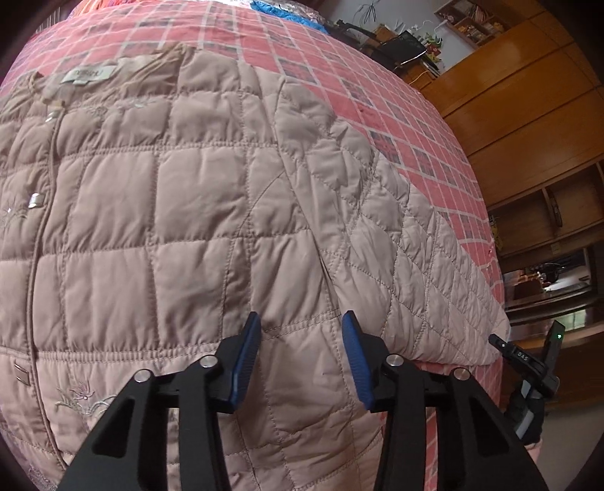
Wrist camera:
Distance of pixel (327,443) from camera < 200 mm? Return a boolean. True
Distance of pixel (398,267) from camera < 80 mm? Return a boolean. False
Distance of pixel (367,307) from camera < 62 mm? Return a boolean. False
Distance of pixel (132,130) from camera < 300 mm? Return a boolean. True
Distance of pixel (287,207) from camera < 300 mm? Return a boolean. True
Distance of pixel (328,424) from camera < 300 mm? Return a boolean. True
